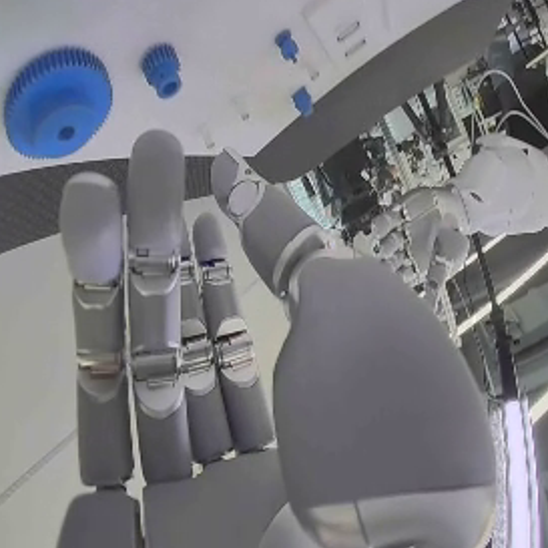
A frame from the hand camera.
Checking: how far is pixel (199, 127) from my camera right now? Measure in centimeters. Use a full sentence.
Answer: Judging by eye, pixel (199, 127) is 25.1cm from the camera.
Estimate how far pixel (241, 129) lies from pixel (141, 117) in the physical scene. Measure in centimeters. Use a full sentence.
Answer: As the crow flies, pixel (141, 117) to pixel (241, 129) is 14.8cm.
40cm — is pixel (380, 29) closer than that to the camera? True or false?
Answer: true
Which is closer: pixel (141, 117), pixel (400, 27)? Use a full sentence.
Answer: Of pixel (141, 117) and pixel (400, 27), the one in front from the camera's view is pixel (141, 117).
